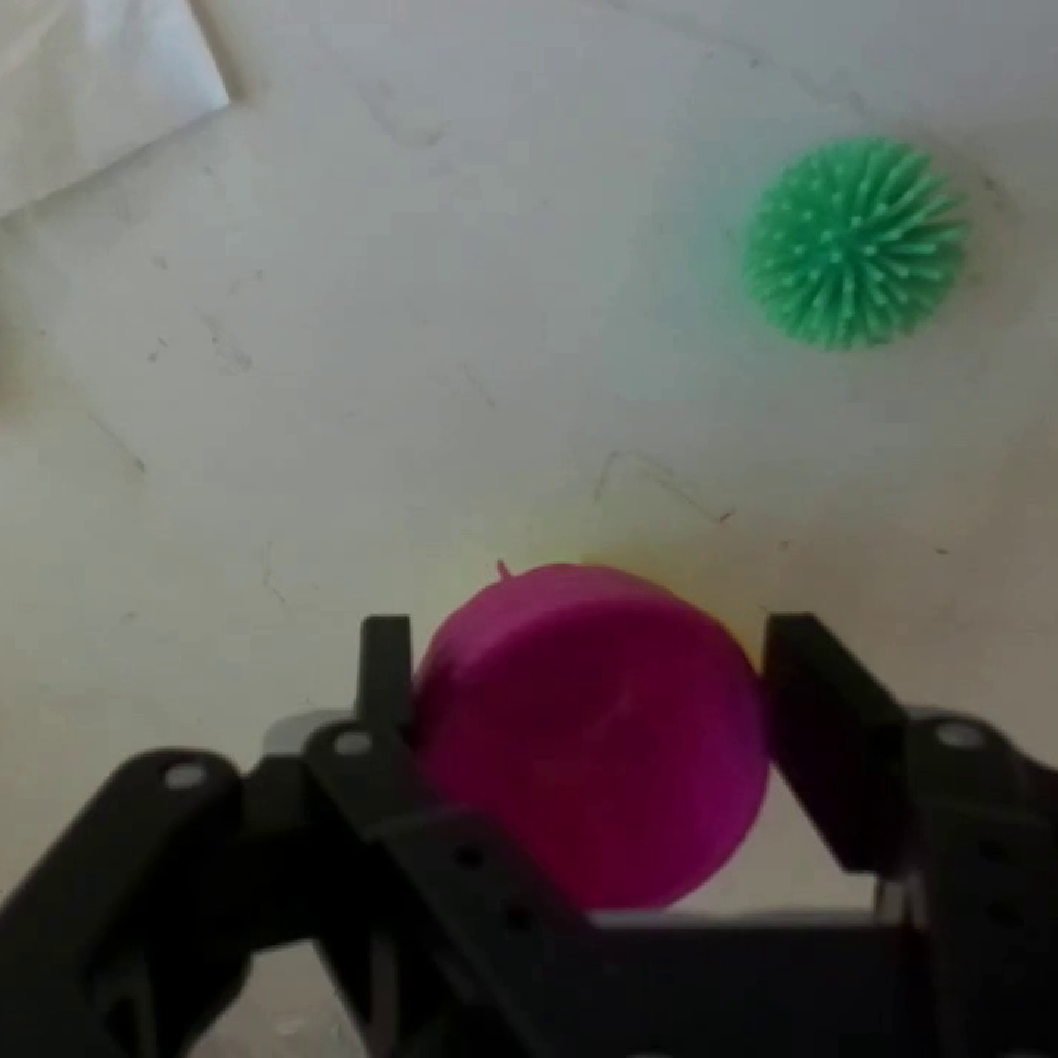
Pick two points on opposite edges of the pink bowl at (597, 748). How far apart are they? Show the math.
Physical size ≈ 6.3 cm
Edges: (458, 608), (741, 842)
Size in the image = √((741 − 458)² + (842 − 608)²) = 367 px
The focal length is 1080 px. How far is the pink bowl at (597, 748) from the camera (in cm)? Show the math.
Distance = focal length × physical size / size in the image = 1080 × 6.3 / 367 = 18.5 cm
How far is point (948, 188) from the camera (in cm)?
21.8
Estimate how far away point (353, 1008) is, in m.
0.123
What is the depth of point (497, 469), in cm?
23.0
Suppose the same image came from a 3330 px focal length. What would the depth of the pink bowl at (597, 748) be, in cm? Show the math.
Distance = focal length × physical size / size in the image = 3330 × 6.3 / 367 = 57.2 cm
